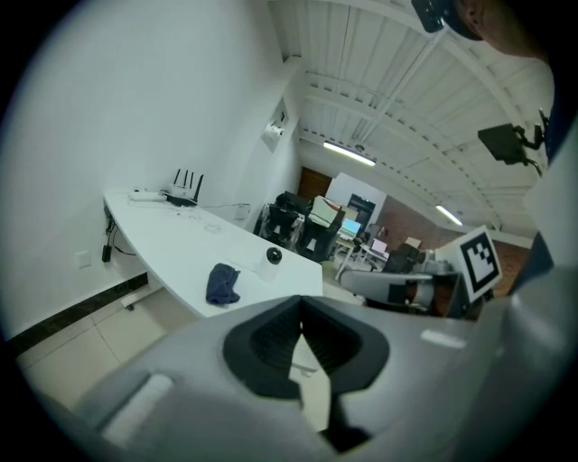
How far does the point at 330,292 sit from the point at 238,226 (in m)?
1.605

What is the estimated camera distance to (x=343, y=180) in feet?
14.972

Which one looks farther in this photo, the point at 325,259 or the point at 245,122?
the point at 325,259

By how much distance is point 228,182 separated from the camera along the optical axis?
1.303 meters

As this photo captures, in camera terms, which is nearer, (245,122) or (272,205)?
(245,122)

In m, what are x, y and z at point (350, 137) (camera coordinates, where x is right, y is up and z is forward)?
(1.223, 2.038, 2.564)

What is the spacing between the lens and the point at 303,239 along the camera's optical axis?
75.09 inches

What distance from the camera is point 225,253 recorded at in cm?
49.2

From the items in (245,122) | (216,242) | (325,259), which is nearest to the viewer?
(216,242)

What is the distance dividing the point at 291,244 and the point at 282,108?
7.742 feet

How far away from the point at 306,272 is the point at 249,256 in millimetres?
271

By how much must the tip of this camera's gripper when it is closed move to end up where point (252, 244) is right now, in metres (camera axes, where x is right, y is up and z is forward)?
(-0.230, -0.022, 0.574)

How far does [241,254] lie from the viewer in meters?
0.544

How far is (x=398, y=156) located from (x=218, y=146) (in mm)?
3307

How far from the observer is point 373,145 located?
2466mm

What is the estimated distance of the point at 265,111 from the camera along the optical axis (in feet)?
3.856

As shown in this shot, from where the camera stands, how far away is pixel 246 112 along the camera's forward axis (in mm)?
1111

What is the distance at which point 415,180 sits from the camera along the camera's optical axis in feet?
8.963

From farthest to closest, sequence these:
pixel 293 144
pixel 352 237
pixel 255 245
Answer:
pixel 293 144 → pixel 352 237 → pixel 255 245

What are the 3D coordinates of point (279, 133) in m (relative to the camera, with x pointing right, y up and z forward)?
(-0.215, 1.290, 1.613)

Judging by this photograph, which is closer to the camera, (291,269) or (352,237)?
(291,269)

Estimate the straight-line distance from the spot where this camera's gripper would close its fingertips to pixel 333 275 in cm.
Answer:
265.7

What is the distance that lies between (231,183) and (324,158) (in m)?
3.031

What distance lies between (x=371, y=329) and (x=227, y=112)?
152.3 centimetres

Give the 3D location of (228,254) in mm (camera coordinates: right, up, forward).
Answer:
(-263, -96, 497)

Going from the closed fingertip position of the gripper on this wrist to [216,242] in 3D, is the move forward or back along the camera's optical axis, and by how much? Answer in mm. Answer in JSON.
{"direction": "forward", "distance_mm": 427}

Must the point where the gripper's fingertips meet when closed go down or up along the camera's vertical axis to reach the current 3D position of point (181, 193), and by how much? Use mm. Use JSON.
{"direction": "up", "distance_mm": 281}
